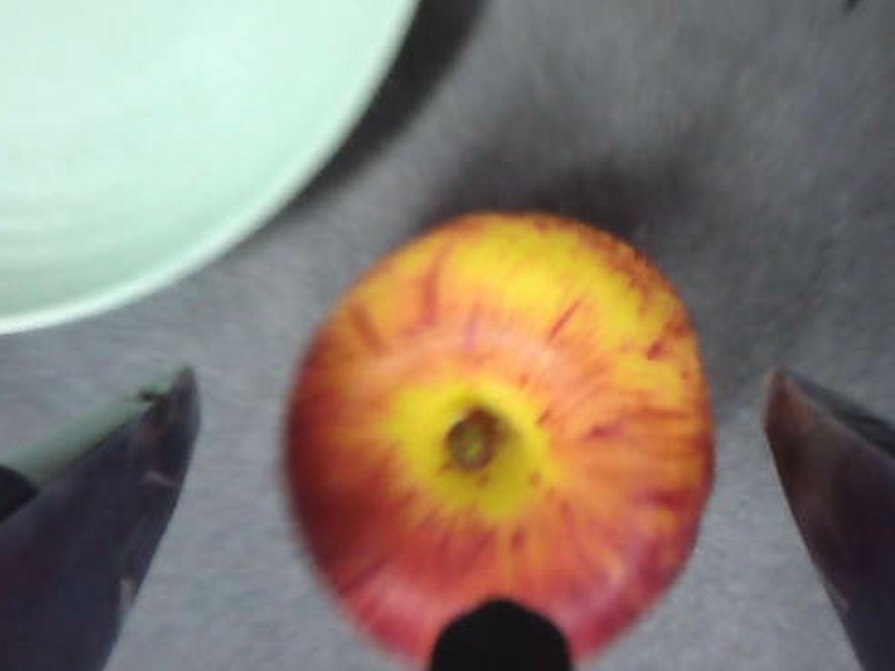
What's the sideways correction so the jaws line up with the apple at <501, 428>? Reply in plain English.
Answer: About 0.2 cm right, I think.
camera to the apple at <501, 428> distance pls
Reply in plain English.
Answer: Its depth is about 11.8 cm.
